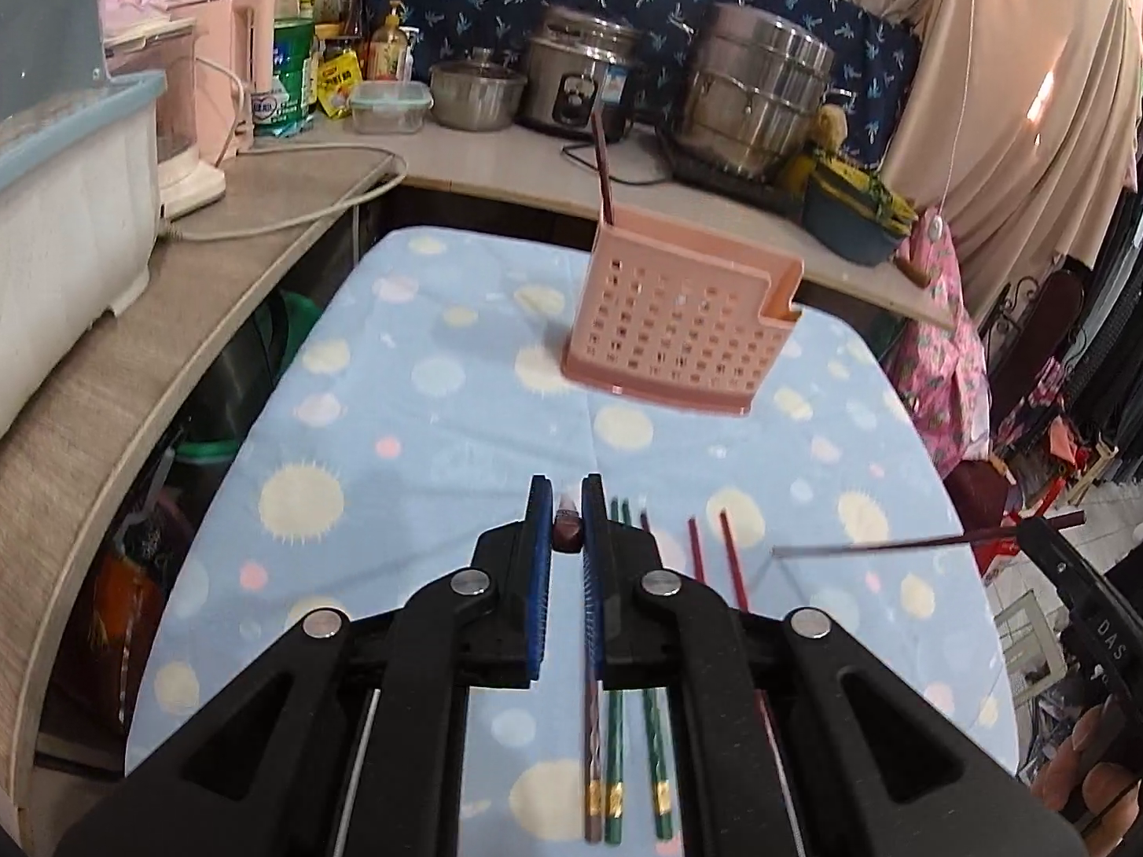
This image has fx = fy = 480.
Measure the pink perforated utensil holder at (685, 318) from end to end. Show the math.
Actual size ≈ 15.9 cm
Opposite edges: (663, 404), (709, 230)
Apparent size = √((709 - 663)² + (404 - 230)²) = 180 px
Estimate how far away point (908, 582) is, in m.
0.312
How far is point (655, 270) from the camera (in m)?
0.351
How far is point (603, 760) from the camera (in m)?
0.198
